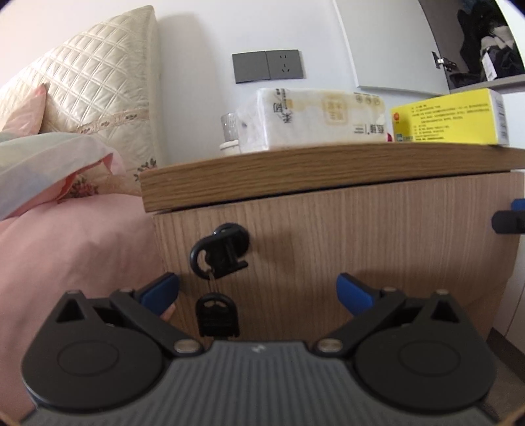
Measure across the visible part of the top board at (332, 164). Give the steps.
Real size: about 2.6 cm
Edge pixels: (330, 145), (335, 188)
Apparent size = sqrt((335 - 330)^2 + (188 - 145)^2) = 43 px
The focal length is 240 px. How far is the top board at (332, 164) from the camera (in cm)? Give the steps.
Depth = focal length * real size / apparent size = 240 * 2.6 / 43 = 14.5 cm
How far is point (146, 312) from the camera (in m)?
0.074
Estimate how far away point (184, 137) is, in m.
0.545
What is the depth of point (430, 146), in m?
0.137
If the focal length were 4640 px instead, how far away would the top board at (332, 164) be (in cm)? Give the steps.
Depth = focal length * real size / apparent size = 4640 * 2.6 / 43 = 280.6 cm
